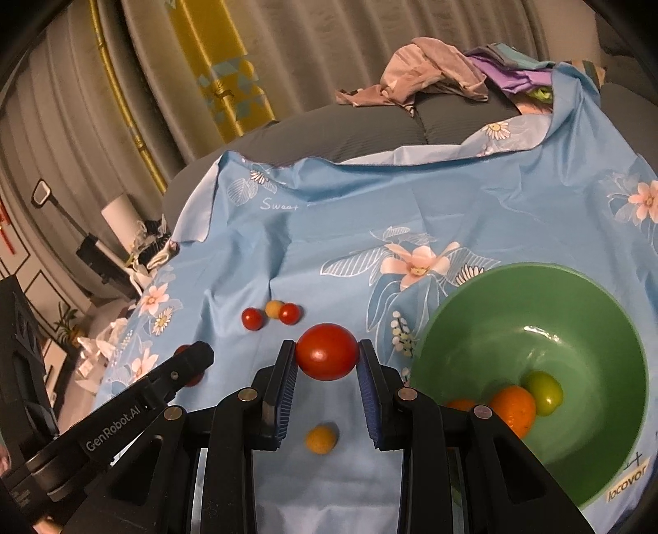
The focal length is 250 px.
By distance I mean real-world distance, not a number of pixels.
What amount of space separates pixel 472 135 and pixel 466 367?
463 millimetres

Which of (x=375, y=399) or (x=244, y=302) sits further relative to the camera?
(x=244, y=302)

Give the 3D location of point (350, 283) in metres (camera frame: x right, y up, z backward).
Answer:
(0.028, -0.001, -0.318)

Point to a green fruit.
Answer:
(544, 392)

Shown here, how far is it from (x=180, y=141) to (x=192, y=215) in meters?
0.505

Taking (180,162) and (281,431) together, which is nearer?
(281,431)

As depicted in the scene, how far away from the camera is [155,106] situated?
69.9 cm

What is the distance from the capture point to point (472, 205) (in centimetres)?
33.9

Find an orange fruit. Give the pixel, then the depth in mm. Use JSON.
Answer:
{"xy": [514, 409], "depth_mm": 127}

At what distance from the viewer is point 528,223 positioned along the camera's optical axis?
301 millimetres

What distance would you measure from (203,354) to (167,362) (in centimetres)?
2.9

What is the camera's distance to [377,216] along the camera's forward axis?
0.434 metres

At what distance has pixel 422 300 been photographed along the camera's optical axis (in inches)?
9.77

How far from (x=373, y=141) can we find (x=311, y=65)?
1.811 feet

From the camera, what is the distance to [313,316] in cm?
31.7

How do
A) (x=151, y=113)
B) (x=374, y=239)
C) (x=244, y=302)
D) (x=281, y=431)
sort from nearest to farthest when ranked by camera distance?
(x=281, y=431) < (x=244, y=302) < (x=374, y=239) < (x=151, y=113)

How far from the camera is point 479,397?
175 mm

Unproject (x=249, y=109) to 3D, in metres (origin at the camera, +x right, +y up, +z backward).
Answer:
(-0.308, 0.683, -0.798)

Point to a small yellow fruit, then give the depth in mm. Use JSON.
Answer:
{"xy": [321, 438], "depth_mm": 186}

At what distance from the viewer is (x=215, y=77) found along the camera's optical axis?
25.95 inches

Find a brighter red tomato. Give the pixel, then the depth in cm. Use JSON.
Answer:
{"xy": [327, 356], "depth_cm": 10.4}

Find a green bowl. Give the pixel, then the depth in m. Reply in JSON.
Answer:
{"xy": [485, 296], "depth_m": 0.189}
